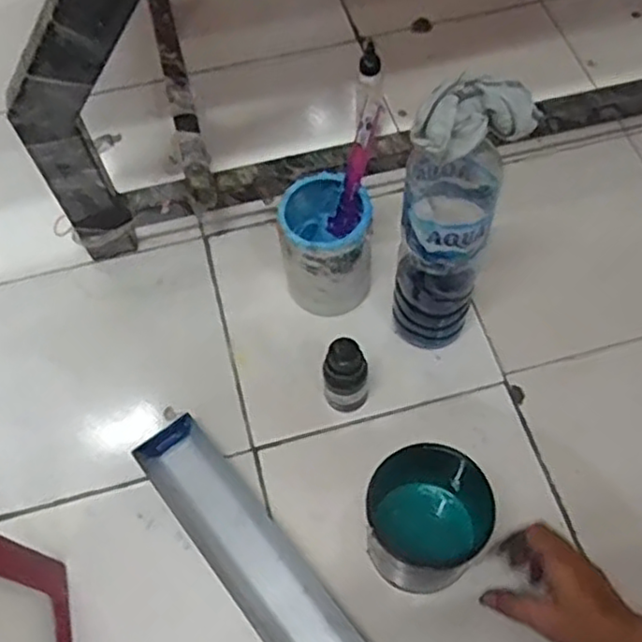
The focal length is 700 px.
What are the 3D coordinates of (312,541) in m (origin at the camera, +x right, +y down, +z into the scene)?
(-0.009, 0.225, 0.695)

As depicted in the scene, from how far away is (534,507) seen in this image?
0.694 m

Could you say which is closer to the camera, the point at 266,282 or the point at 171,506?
the point at 171,506

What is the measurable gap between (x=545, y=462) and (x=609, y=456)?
0.072 m

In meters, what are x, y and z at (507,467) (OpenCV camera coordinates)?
(0.198, 0.156, 0.724)

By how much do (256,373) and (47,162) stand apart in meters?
0.312

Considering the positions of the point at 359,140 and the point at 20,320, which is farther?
the point at 20,320

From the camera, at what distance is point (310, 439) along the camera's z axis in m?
0.751

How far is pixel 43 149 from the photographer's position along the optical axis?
724mm

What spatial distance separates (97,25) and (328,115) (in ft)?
1.443

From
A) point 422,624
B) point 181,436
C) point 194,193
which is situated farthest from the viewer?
point 194,193

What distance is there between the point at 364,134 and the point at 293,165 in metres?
0.177

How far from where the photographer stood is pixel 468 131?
21.31 inches

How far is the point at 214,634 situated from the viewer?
0.669 m

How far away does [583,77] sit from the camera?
1.039 metres

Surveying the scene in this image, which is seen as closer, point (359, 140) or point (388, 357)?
point (359, 140)

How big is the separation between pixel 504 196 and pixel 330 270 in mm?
314

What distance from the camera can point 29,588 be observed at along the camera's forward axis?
1.961 ft

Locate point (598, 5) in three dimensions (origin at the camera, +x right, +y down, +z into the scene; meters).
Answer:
(0.423, -0.478, 1.074)

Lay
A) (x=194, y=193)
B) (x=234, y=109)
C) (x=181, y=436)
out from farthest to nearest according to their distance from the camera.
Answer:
(x=234, y=109) > (x=194, y=193) > (x=181, y=436)

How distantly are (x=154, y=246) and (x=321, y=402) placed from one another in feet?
1.017

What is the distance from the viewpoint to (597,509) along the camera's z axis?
2.308ft

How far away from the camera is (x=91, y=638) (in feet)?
2.175
